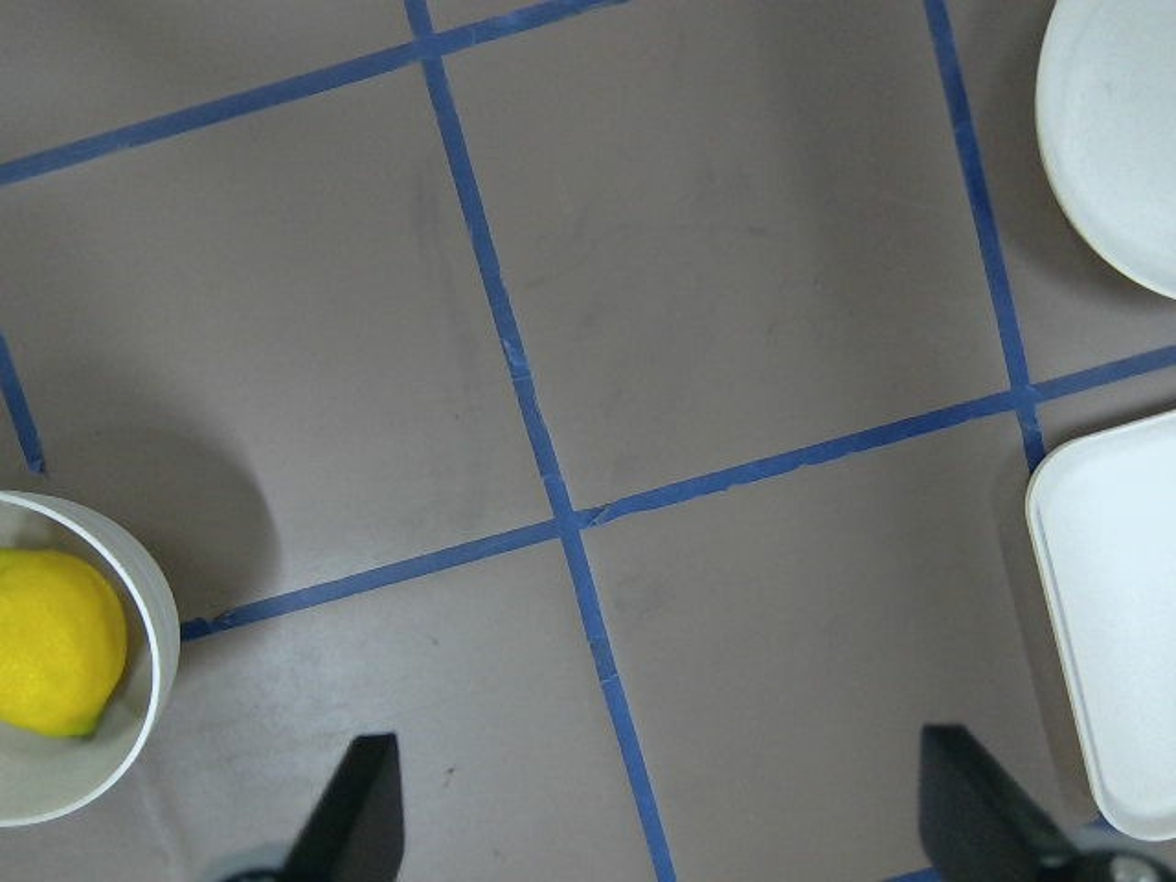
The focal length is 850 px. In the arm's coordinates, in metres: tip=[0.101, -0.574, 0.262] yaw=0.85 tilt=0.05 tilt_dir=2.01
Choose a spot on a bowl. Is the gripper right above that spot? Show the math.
Bowl: pixel (50, 776)
Where the gripper would land: (610, 527)
Offset right in the picture ≈ -0.265 m
Offset up in the picture ≈ -0.103 m
Picture right, in the arm's axes = (cos(yaw), sin(yaw)) = (cos(0.85), sin(0.85)) = (0.660, 0.751)
Picture up, in the arm's axes = (-sin(yaw), cos(yaw)) = (-0.751, 0.660)
Move = offset right × picture right + offset up × picture up = -0.265 × (0.660, 0.751) + (-0.103) × (-0.751, 0.660) = (-0.098, -0.267) m
New position = tip + move = (0.101, -0.574) + (-0.098, -0.267) = (0.003, -0.841) m
Distance to move = √((-0.098)² + (-0.267)²) = 0.284 m
Lined up (within 0.02 m)? 0.284 ≥ 0.02, so no
